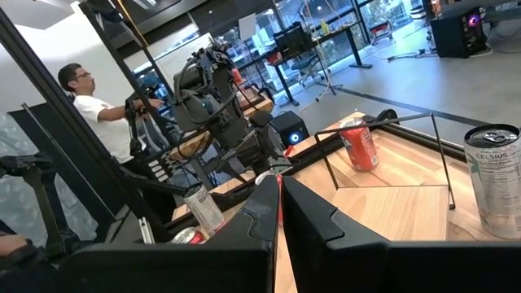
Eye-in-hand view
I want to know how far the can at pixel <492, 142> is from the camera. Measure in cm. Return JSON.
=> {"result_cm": 30.4}
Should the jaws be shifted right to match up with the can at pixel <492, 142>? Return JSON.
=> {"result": true}
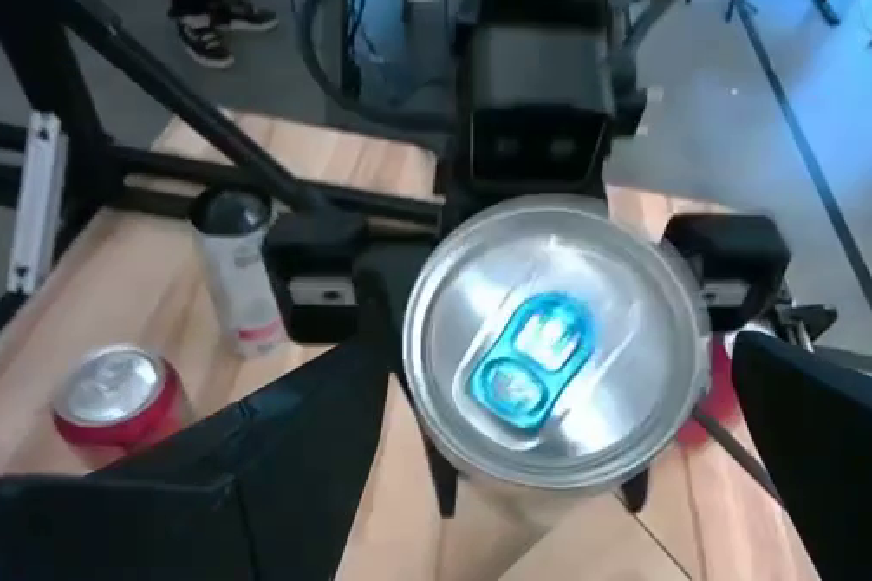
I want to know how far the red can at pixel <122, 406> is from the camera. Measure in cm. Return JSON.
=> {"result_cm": 32.2}
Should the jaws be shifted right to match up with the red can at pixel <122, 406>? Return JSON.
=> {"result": false}
